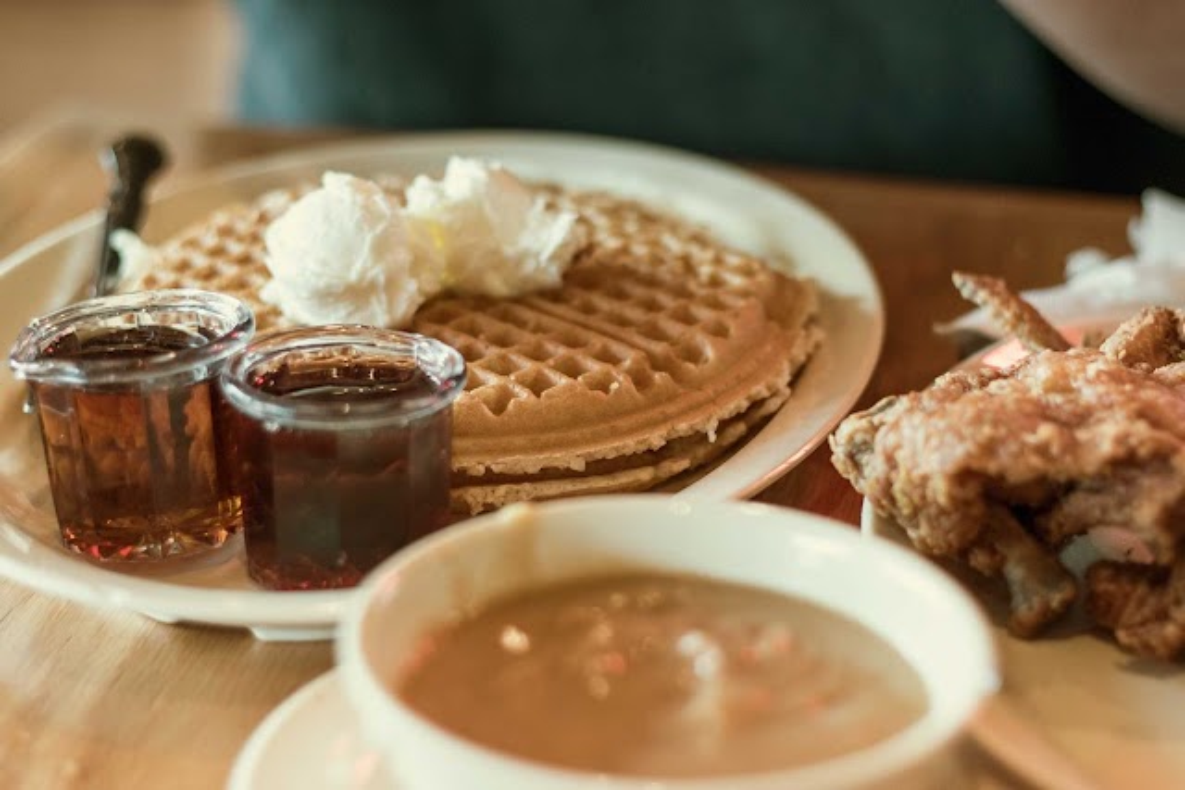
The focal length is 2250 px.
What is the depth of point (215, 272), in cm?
65.6
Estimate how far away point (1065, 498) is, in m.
0.487
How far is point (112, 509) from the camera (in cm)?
53.4
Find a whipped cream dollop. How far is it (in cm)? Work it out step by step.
Position in the image: (413, 246)
Edge pixels: (269, 265), (576, 224)
Span in pixels = sqrt((576 - 269)^2 + (265 - 224)^2) = 310 px
Real span ≈ 8.5 cm
Depth = focal length * real span / span in pixels = 2250 * 8.5 / 310 = 61.7 cm
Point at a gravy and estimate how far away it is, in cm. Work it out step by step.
Position in the image: (661, 678)
Edge pixels: (402, 674), (924, 689)
Span in pixels = sqrt((924 - 402)^2 + (689 - 674)^2) = 522 px
Real span ≈ 9.8 cm
Depth = focal length * real span / span in pixels = 2250 * 9.8 / 522 = 42.2 cm
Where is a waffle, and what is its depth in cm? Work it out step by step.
Position in the image: (576, 350)
Edge pixels: (132, 283), (793, 372)
Span in pixels = sqrt((793 - 132)^2 + (372 - 283)^2) = 667 px
Real span ≈ 18.5 cm
Depth = focal length * real span / span in pixels = 2250 * 18.5 / 667 = 62.4 cm
